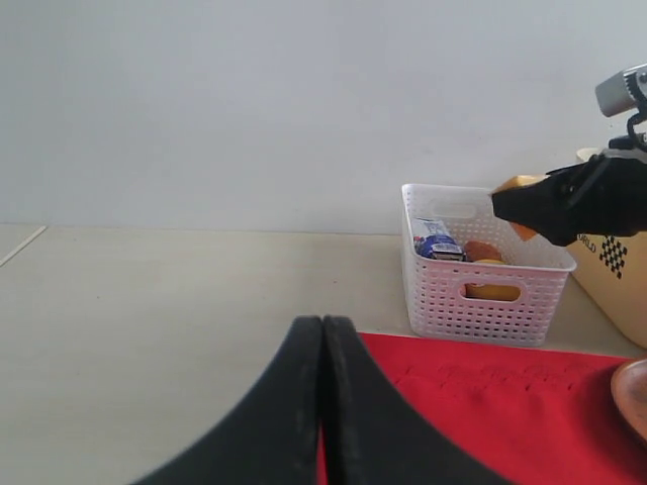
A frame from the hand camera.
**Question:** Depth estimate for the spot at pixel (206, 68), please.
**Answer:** 611 mm

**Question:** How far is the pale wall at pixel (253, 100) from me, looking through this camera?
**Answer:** 626 mm

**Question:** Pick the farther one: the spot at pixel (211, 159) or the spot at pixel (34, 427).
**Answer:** the spot at pixel (211, 159)

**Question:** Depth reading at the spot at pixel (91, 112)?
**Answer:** 642 mm

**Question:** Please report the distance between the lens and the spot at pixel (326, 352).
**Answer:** 97 mm

